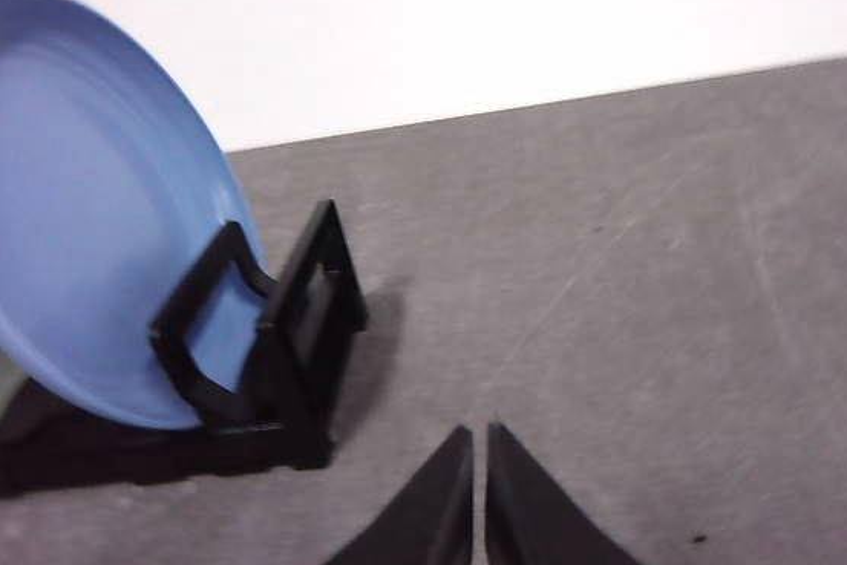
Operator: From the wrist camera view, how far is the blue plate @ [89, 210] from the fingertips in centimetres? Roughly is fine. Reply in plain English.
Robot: From the end effector fingertips to the blue plate @ [89, 210] it is 27 cm.
